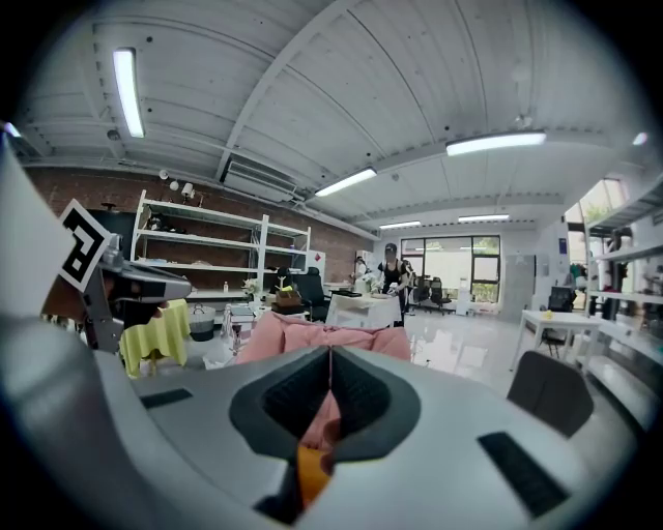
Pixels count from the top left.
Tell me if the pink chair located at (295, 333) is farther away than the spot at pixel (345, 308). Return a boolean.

false

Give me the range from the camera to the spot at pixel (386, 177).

approx. 2.6 meters

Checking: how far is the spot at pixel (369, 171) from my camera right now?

approx. 1.9 meters

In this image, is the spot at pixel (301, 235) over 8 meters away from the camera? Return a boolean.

false

